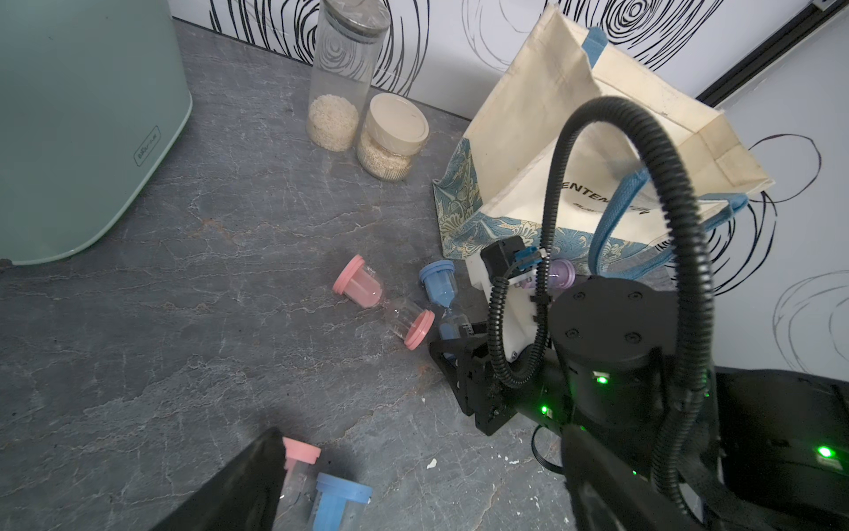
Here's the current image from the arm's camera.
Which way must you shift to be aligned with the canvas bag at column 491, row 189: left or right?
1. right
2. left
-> 1
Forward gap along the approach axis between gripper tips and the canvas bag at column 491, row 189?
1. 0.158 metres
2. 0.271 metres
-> 2
